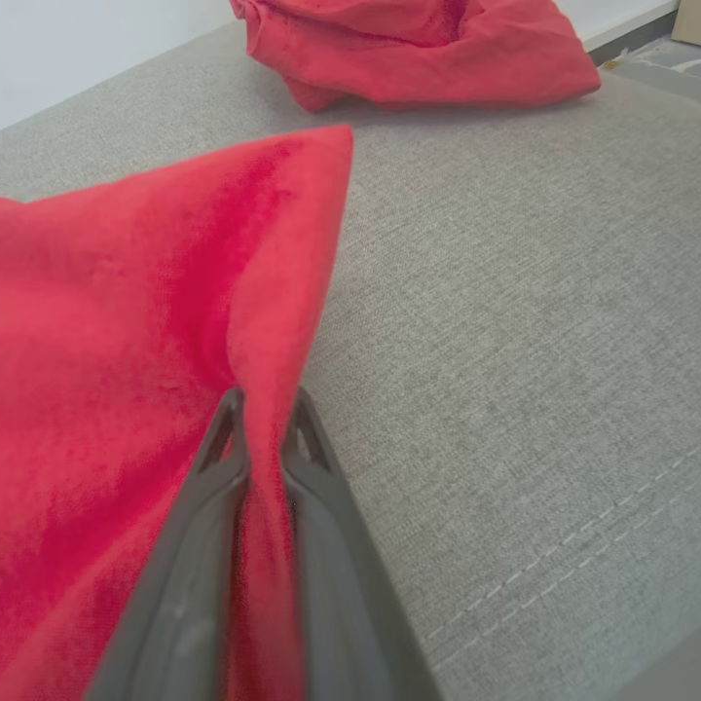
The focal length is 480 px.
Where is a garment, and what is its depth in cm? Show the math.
Position in the image: (400, 52)
Edge pixels: (250, 55), (586, 55)
Span in the image = 586 − 250 = 336 px
Real span ≈ 14.9 cm
Distance from the camera = focal length × real span / span in the image = 480 × 14.9 / 336 = 21.3 cm
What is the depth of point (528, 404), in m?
0.140
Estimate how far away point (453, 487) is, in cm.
13.1
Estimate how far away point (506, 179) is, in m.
0.194
